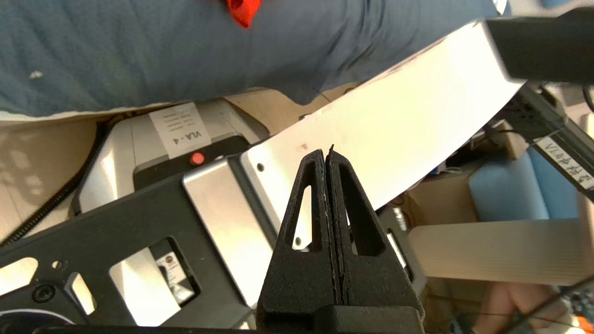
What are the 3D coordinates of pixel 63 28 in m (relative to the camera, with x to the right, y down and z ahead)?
(-0.234, -0.145, 0.306)

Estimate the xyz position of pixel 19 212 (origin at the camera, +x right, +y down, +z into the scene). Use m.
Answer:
(-0.573, 0.085, 0.631)

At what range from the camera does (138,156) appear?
1.857 ft

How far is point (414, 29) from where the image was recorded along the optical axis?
2.345 feet

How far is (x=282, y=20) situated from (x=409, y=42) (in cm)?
42.2

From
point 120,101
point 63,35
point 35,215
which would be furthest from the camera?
point 35,215

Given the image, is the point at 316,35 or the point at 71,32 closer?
the point at 71,32

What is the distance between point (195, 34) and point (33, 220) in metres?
0.558

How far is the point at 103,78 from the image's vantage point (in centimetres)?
37.2

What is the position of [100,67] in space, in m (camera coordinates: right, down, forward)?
(-0.227, -0.122, 0.353)

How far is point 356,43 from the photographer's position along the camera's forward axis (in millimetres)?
592

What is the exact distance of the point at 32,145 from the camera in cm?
65.1

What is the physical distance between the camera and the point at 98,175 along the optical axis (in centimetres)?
52.5

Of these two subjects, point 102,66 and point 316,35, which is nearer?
point 102,66

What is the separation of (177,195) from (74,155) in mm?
583

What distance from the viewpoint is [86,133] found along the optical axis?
2.340ft

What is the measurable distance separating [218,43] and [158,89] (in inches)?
4.44

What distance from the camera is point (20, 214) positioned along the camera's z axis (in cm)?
63.1

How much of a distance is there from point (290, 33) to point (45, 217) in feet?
2.076

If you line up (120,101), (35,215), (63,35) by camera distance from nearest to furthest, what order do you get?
(63,35) < (120,101) < (35,215)

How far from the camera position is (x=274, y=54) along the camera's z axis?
50.1cm

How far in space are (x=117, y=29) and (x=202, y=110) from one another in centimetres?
32.6

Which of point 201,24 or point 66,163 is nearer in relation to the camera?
point 201,24
